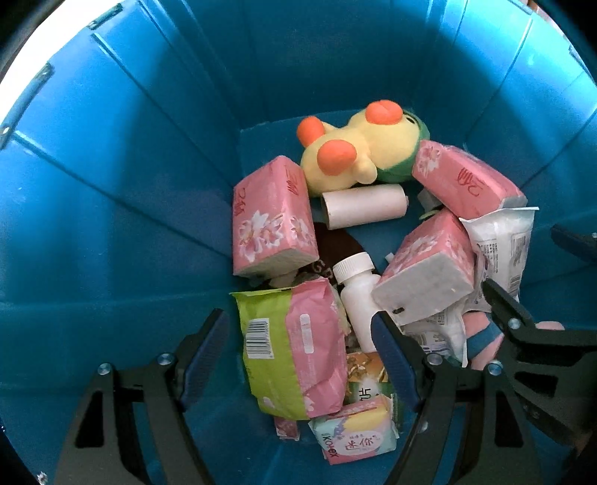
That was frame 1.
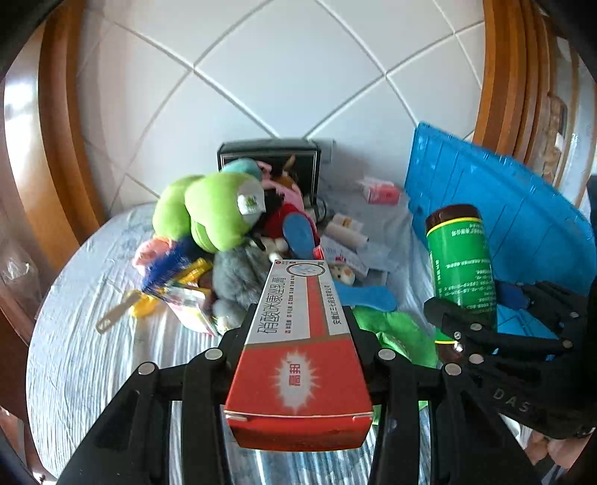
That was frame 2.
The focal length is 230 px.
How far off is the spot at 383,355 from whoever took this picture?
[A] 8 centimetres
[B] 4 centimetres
[A]

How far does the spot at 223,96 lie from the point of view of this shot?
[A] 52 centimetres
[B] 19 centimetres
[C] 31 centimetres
[A]

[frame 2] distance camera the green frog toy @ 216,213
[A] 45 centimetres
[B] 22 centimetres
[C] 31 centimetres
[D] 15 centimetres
[C]

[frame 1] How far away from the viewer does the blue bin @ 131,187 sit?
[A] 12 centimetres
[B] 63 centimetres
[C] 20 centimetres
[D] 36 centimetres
[A]

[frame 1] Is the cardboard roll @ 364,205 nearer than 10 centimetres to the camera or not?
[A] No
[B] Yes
[A]

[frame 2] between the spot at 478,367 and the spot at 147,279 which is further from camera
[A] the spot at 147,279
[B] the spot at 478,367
[A]

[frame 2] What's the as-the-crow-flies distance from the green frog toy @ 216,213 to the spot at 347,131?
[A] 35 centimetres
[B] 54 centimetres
[B]

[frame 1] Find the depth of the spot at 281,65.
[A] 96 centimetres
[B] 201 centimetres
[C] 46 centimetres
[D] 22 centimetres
[D]

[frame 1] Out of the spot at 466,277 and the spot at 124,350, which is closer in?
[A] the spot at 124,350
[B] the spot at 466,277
[A]

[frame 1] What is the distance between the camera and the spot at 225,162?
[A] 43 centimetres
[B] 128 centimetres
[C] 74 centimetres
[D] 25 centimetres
[D]

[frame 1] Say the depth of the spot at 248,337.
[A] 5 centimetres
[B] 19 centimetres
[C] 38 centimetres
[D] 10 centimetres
[B]

